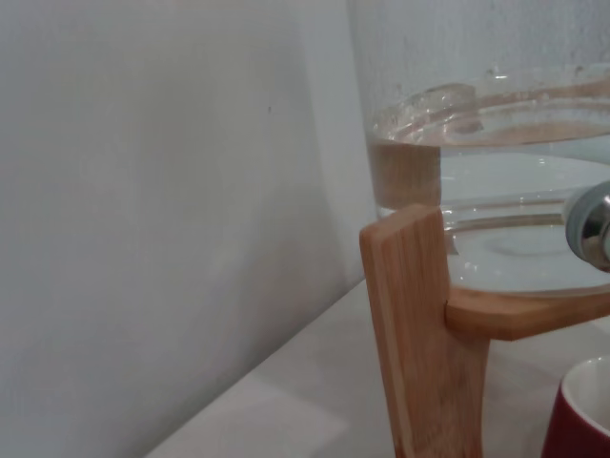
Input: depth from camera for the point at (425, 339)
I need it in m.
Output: roughly 0.233 m
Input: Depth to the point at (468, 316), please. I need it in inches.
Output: roughly 9.0 in
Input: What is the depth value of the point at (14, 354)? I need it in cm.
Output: roughly 28.2 cm
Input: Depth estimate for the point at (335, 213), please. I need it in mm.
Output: roughly 452 mm
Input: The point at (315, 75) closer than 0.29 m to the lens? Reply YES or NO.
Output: NO
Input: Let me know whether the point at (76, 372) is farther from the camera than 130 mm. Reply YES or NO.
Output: YES
